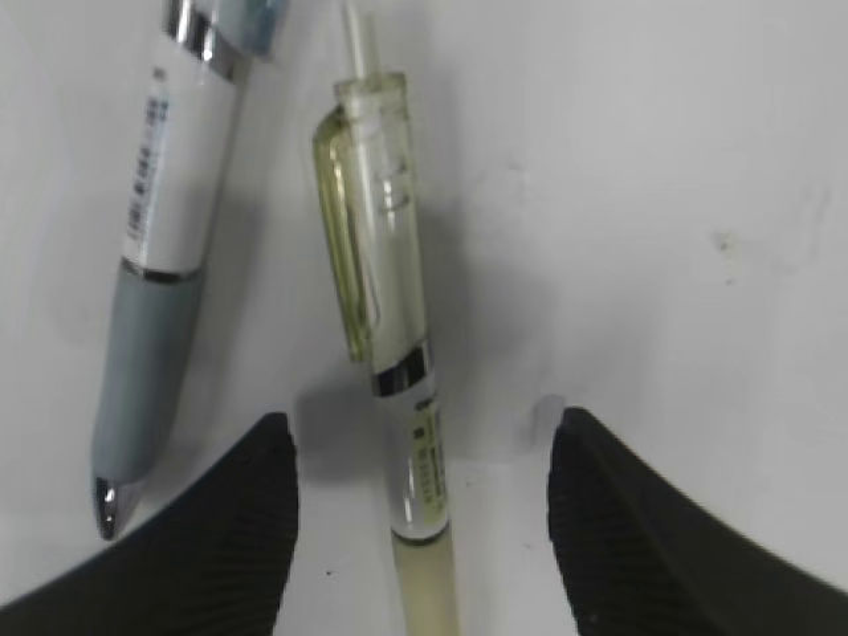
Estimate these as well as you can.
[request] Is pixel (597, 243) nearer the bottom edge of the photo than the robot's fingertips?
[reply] No.
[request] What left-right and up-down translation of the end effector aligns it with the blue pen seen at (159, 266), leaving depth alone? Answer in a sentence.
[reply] The in-plane displacement between the gripper axis and the blue pen seen at (159, 266) amounts to 3.9 centimeters left and 3.6 centimeters up.
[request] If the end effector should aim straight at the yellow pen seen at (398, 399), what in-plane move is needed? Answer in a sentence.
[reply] The alignment correction needed for the yellow pen seen at (398, 399) in the gripper's own frame is 0.4 centimeters left and 1.3 centimeters up.
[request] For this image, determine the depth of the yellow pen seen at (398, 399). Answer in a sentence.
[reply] From the viewpoint of this photo, the yellow pen seen at (398, 399) is 10.8 centimeters away.
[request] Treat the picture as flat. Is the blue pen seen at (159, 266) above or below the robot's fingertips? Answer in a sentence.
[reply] In the picture, the blue pen seen at (159, 266) is above the robot's fingertips.
